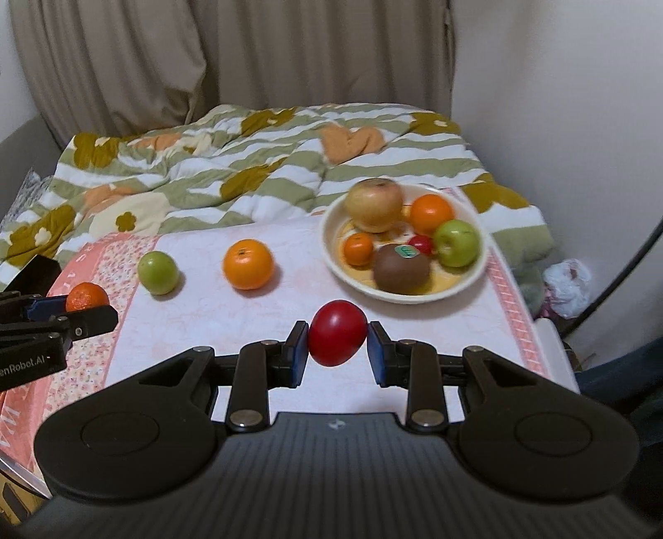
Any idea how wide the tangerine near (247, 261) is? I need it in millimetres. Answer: 56 mm
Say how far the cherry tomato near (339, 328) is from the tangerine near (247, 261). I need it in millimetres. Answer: 213 mm
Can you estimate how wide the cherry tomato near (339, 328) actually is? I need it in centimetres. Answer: 2.4 cm
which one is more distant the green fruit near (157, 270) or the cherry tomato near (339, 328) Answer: the green fruit
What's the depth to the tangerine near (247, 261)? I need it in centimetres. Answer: 31.9 cm
